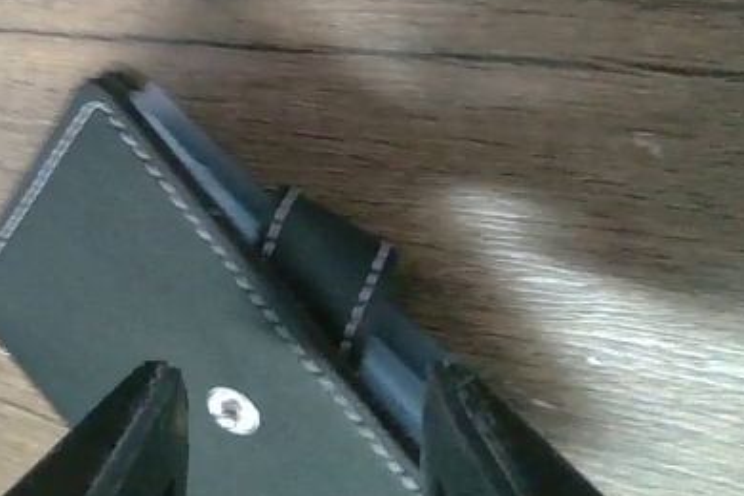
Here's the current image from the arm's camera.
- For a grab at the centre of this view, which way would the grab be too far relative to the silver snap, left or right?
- Right.
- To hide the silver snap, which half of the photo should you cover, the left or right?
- Left.
